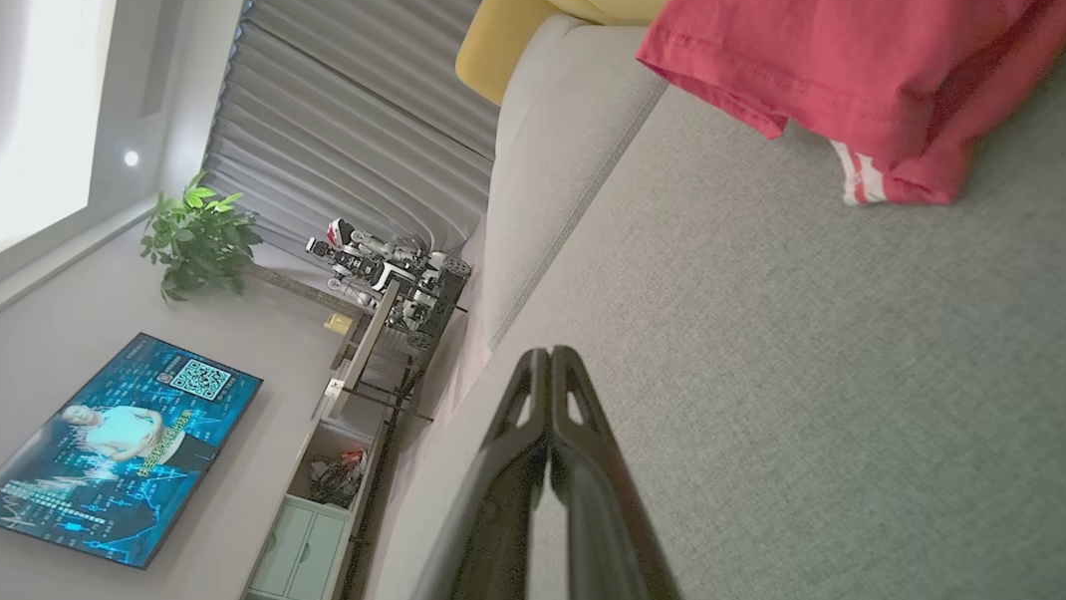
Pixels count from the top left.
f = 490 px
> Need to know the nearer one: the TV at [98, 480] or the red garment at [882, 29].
red garment
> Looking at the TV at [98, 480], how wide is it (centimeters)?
76.4
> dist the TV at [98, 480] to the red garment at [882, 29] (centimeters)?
299.0
